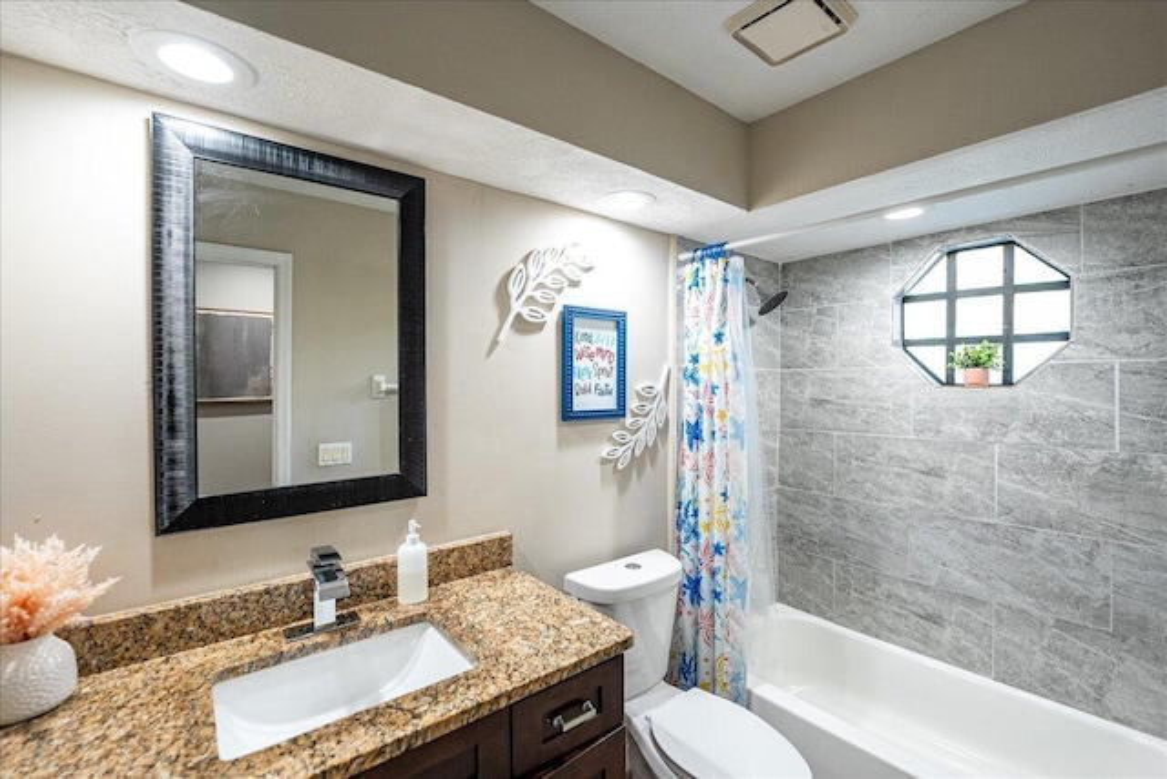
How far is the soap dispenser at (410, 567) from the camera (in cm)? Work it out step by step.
Edge pixels: (412, 519), (412, 605)
Physical span ~ 23.4 cm
Apparent span = 605 - 519 = 86 px
Focal length ~ 530 px
Depth = focal length * physical span / apparent span = 530 * 23.4 / 86 = 144.2 cm
